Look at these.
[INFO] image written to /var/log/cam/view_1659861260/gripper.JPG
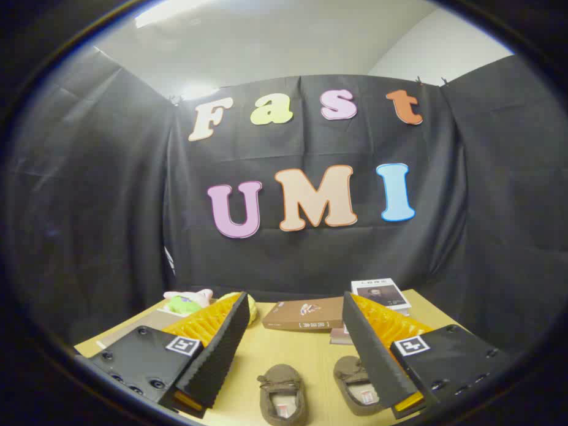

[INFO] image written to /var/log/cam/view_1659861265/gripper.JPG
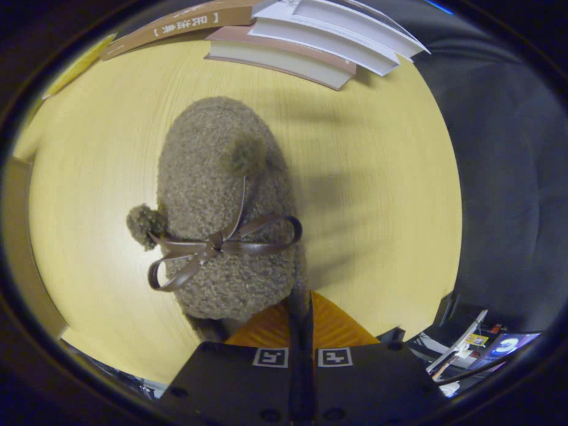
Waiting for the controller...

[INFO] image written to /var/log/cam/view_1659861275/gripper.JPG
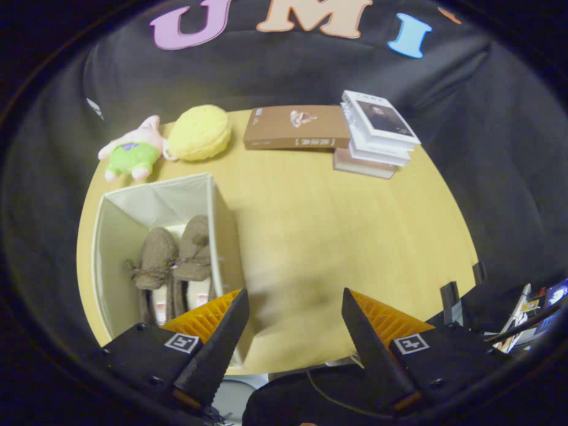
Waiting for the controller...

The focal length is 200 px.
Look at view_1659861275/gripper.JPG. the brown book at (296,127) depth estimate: 19 in.
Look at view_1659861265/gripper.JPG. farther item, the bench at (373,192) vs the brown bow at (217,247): The bench.
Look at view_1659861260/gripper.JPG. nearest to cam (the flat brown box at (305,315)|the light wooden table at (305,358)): The light wooden table.
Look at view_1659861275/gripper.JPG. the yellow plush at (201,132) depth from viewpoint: 15 in.
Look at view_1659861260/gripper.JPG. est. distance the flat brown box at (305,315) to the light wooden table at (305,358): 7 in.
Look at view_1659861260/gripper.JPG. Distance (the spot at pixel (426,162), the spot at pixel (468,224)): 19 in.
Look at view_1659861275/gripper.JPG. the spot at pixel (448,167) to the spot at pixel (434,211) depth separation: 16 in.
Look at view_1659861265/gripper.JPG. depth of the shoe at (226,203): 4 in.
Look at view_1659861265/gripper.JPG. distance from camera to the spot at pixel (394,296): 8 in.
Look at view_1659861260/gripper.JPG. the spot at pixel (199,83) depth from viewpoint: 44 in.
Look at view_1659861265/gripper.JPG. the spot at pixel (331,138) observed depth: 7 in.
